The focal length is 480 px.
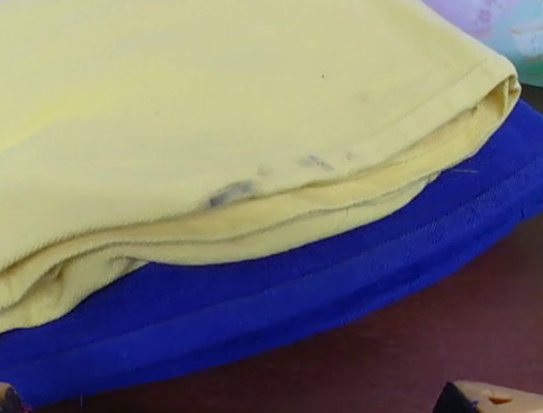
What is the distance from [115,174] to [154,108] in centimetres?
4.9

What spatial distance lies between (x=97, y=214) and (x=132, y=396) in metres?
0.086

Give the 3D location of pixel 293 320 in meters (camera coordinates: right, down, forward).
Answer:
(0.009, 0.043, 0.179)

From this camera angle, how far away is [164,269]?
0.604ft

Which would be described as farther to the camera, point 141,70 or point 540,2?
point 540,2

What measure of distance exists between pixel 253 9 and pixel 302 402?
0.705 ft

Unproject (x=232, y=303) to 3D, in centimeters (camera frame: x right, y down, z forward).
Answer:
(-1.5, 3.7, 17.7)

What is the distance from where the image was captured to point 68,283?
16.7 centimetres

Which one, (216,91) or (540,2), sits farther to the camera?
(540,2)

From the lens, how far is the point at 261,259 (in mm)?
192

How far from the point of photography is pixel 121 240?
16.8 cm

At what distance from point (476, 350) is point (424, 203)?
0.262 ft

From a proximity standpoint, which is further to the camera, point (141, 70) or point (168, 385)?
point (141, 70)

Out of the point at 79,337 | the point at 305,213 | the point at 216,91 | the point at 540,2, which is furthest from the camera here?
the point at 540,2

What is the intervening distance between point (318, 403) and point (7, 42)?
0.261 meters

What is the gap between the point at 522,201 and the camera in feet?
0.720

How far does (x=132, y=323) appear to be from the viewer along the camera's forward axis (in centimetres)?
16.6

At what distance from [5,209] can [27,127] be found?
5.8cm

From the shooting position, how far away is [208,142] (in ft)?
0.648

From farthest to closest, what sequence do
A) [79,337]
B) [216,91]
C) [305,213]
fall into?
1. [216,91]
2. [305,213]
3. [79,337]

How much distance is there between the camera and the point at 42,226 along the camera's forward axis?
0.159 m

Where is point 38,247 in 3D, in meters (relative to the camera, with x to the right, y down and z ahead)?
(-0.083, 0.015, 0.155)

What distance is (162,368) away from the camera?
16.5 centimetres
